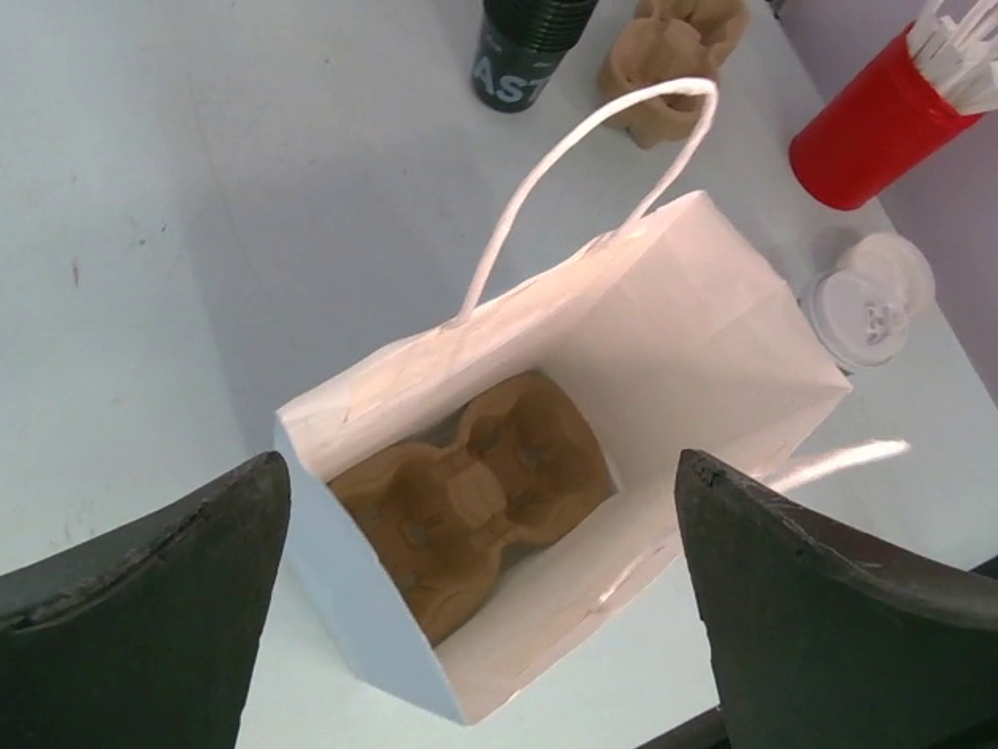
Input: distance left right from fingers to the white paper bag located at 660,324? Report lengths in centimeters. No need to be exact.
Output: right 9 centimeters
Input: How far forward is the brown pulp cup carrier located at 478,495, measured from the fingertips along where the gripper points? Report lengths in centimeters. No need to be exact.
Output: 13 centimeters
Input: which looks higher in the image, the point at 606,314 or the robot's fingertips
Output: the point at 606,314
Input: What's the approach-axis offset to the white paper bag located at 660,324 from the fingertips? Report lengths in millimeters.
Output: 176 millimeters
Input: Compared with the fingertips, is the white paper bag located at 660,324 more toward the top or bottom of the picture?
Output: top
